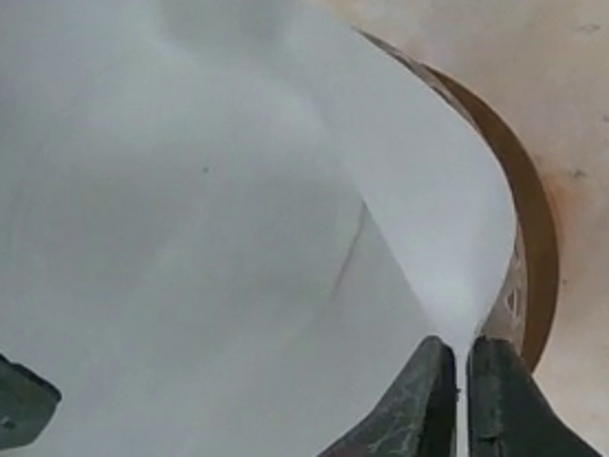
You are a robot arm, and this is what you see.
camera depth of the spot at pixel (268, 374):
6.2 inches
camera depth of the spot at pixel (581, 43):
13.3 inches
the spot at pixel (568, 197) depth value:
13.4 inches
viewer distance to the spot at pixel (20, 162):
6.5 inches
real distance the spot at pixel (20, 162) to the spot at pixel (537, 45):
8.9 inches
